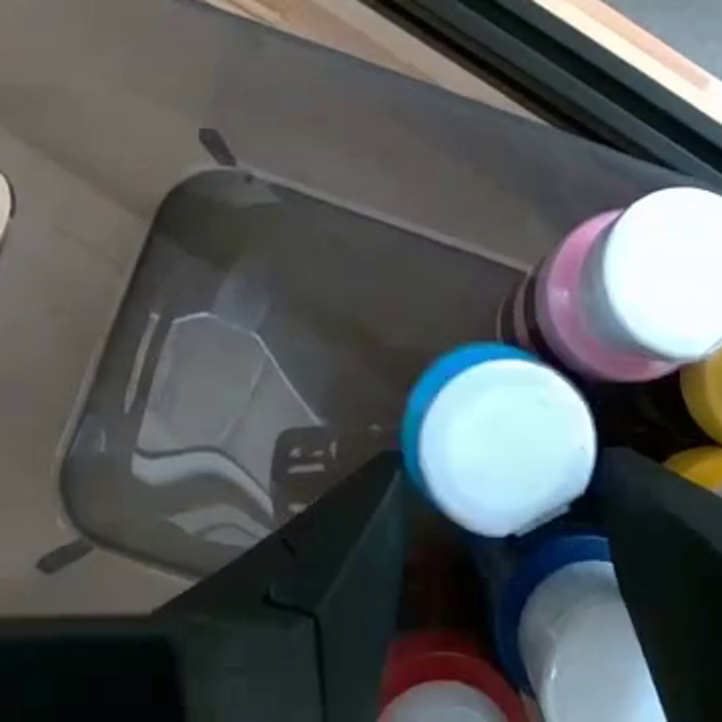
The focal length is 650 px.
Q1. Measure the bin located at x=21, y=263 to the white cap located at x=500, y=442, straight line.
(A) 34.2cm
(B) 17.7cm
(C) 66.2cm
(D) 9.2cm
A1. B

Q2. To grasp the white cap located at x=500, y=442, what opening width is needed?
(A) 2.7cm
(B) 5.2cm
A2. A

